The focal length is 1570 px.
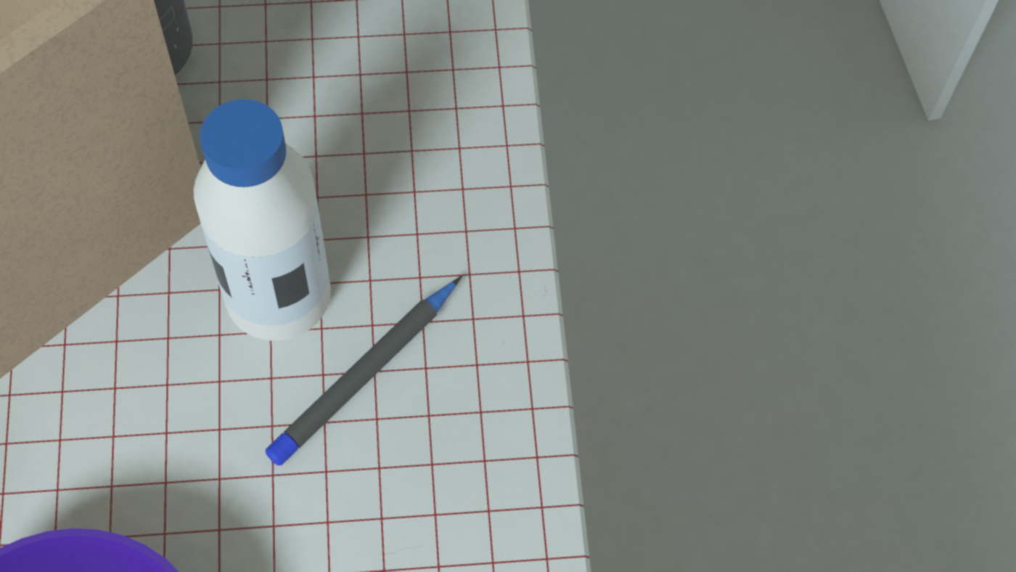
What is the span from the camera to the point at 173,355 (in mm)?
670

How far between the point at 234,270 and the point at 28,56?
12.5cm

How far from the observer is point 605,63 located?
1.757 meters

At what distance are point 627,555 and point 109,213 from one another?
0.946 m

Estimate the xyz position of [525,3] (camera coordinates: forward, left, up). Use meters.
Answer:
(0.760, -0.008, 0.137)

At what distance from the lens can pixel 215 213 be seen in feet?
1.941

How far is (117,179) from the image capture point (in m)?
0.626

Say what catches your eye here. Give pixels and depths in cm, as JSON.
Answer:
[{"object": "bottle", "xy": [261, 223], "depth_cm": 59.1}]

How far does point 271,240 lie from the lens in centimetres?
59.8

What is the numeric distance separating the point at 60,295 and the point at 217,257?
0.260 feet

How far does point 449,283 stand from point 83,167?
0.541ft

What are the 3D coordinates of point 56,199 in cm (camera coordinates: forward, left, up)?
(60.5, 17.4, 3.3)

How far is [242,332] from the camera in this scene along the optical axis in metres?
0.676

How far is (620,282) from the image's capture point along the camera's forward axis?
1.632m

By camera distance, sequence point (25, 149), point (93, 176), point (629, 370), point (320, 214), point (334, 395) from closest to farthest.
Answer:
point (25, 149), point (93, 176), point (334, 395), point (320, 214), point (629, 370)

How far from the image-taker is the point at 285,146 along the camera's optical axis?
0.581 m

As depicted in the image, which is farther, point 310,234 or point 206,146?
point 310,234

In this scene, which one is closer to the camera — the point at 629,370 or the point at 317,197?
the point at 317,197
